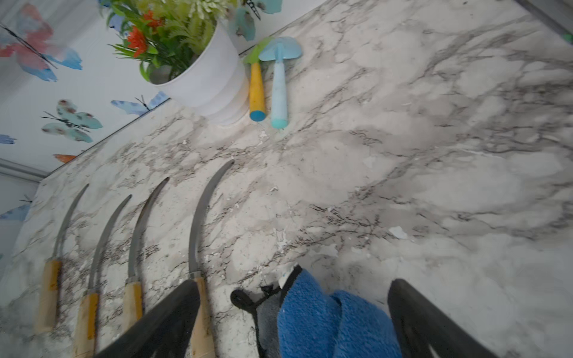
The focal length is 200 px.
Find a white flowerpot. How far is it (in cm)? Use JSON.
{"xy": [209, 88], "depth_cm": 27.2}
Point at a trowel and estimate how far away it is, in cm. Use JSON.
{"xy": [251, 60], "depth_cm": 35.9}
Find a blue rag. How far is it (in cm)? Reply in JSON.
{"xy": [335, 326], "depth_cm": 14.6}
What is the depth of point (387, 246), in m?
0.199
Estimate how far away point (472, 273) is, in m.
0.169
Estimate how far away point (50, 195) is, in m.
0.546
